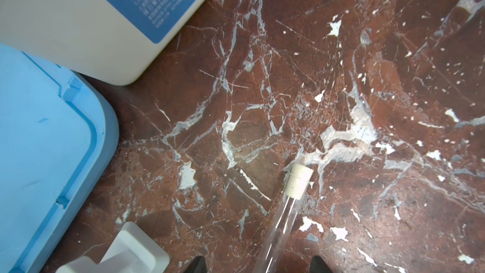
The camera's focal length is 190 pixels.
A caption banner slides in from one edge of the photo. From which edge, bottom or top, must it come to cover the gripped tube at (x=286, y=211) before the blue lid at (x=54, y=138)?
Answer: bottom
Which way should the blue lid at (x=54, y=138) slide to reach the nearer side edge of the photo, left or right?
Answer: left
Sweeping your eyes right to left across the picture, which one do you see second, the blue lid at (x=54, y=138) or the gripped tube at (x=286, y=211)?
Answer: the blue lid
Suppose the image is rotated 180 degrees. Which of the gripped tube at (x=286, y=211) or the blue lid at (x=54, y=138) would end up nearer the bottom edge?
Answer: the blue lid
